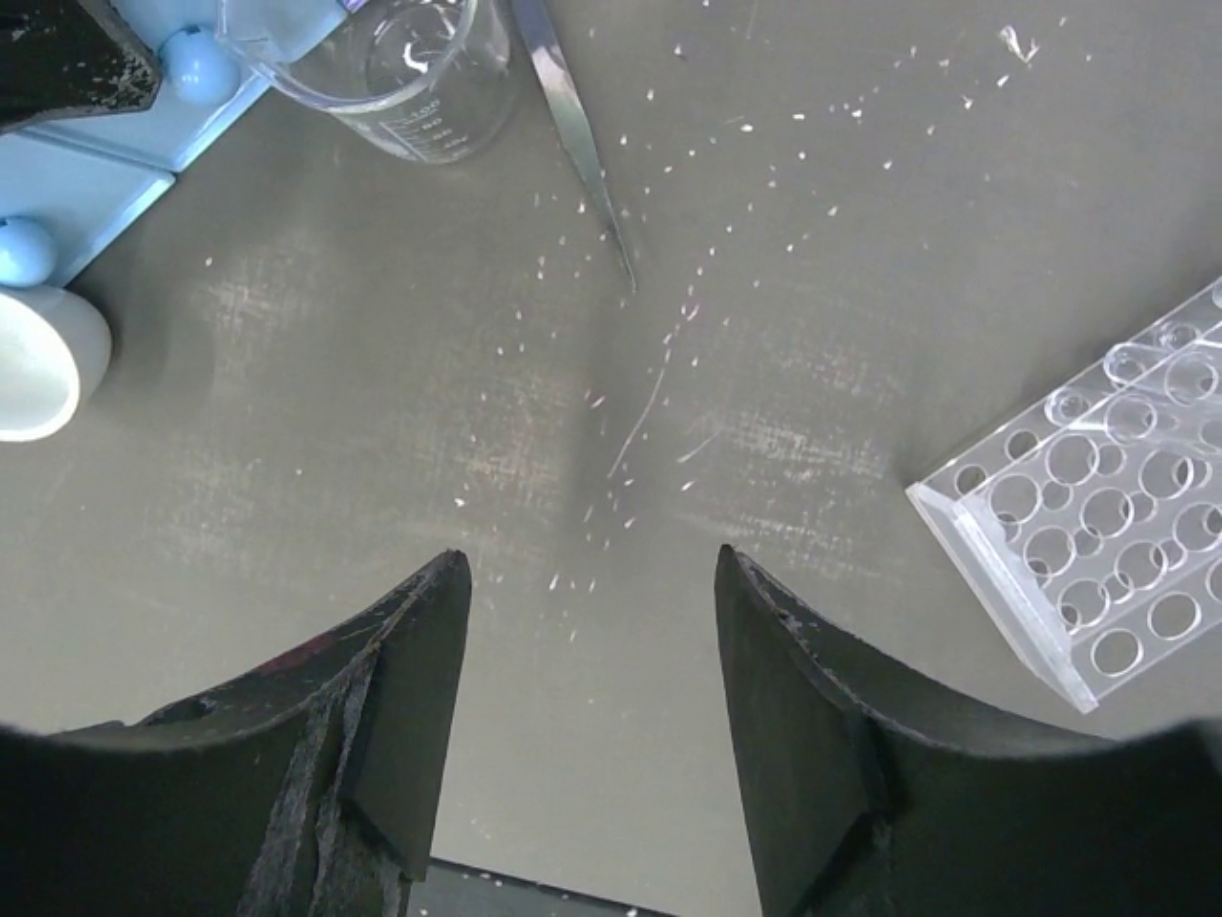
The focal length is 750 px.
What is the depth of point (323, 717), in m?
0.073
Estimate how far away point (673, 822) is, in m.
0.268
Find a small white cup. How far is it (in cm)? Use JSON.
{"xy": [39, 363], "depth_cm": 21.2}
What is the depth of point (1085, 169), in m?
0.225
